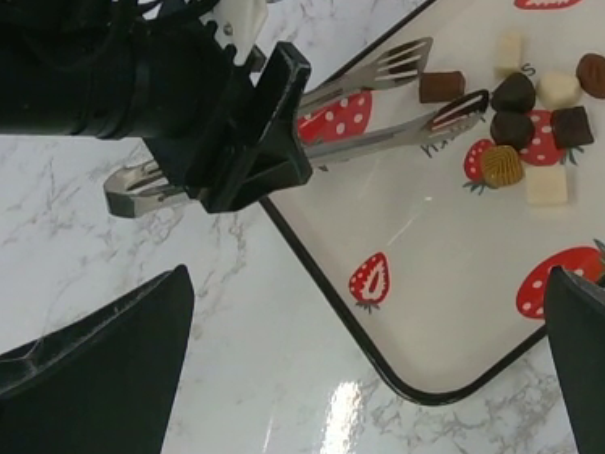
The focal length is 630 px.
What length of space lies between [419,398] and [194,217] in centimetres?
24.5

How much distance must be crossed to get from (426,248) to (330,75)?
182 mm

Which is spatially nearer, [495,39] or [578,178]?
[578,178]

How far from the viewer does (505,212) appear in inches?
17.32

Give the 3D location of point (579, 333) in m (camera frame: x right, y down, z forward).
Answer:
(0.055, 0.021, 0.121)

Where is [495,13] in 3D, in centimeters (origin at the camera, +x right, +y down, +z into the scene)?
(15.8, -17.5, 49.5)

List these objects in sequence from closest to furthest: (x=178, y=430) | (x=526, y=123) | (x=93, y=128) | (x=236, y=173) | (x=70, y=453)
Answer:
(x=70, y=453) < (x=93, y=128) < (x=236, y=173) < (x=526, y=123) < (x=178, y=430)

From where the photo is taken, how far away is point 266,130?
0.324 m

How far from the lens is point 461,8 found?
1.665 ft

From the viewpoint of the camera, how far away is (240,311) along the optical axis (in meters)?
0.498

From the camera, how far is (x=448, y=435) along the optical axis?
410 millimetres

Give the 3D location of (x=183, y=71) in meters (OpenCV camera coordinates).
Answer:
(-0.055, -0.073, 0.302)

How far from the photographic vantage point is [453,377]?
415 millimetres

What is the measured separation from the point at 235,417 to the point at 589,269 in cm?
27.1

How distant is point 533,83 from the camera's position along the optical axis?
0.456 m

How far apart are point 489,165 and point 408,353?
14.4 cm

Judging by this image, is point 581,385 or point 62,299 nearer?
point 581,385

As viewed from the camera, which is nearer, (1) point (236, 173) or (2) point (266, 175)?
(1) point (236, 173)

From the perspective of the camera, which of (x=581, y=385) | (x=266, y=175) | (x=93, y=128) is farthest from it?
(x=266, y=175)

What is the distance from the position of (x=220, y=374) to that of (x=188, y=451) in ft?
0.192

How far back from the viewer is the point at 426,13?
51.0 cm

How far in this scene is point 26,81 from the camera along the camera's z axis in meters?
0.257

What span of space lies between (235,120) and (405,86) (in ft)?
0.725
